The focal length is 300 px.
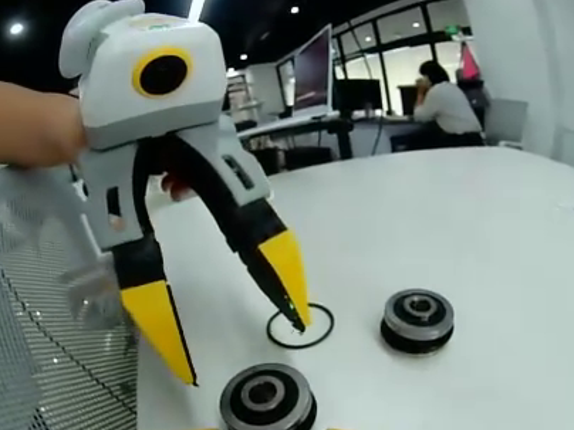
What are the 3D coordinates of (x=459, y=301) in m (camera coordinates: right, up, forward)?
(0.120, -0.053, 0.177)

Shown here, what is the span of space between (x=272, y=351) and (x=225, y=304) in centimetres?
6.7

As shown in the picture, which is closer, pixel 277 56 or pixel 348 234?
pixel 348 234

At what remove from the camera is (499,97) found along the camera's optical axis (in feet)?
5.450

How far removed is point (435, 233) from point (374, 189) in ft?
0.577

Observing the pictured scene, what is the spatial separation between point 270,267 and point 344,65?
4227mm

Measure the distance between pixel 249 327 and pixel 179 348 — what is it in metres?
0.077

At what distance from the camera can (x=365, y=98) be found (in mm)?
2328

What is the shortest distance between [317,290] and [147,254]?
0.132 m

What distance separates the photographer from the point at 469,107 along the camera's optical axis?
1687 millimetres

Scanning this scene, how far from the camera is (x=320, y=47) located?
0.688m

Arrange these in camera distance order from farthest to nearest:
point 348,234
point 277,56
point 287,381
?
point 277,56 > point 348,234 > point 287,381

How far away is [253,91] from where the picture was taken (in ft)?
14.632

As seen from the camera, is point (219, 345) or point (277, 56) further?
point (277, 56)

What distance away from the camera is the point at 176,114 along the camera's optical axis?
0.139m

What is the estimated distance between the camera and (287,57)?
174.17 inches

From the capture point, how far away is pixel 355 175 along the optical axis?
1.762ft

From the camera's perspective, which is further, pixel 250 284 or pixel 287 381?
pixel 250 284

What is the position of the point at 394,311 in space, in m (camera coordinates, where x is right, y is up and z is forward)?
(0.061, -0.051, 0.154)

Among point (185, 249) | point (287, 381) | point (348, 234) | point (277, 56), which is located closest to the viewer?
point (287, 381)

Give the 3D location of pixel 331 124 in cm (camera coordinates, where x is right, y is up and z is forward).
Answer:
(11.1, 23.1, 72.6)

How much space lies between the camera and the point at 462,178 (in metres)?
0.474

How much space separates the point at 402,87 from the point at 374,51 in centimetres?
88.9
